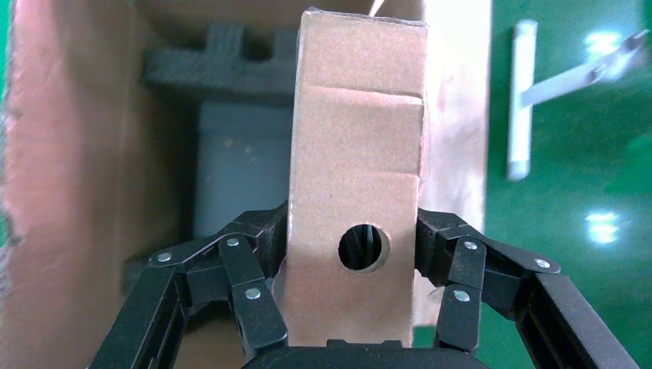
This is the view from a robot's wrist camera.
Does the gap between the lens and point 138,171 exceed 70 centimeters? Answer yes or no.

No

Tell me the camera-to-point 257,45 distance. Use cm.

~42.5 centimeters

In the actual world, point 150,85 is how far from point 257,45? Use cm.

~14.0 centimeters

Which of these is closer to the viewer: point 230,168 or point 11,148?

Point 11,148

